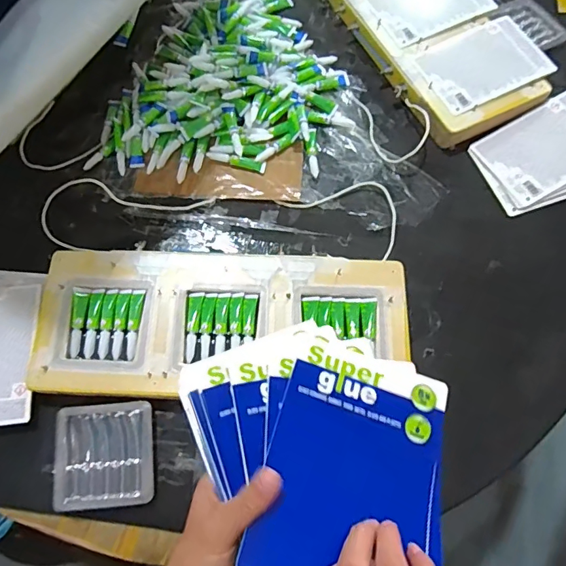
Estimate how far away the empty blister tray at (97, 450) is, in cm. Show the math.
Edges: (103, 404), (103, 509)
Real span: about 11.6 cm
Apparent span = 509 - 404 = 105 px
Focal length: about 450 px
Depth = focal length * real span / apparent span = 450 * 11.6 / 105 = 49.7 cm
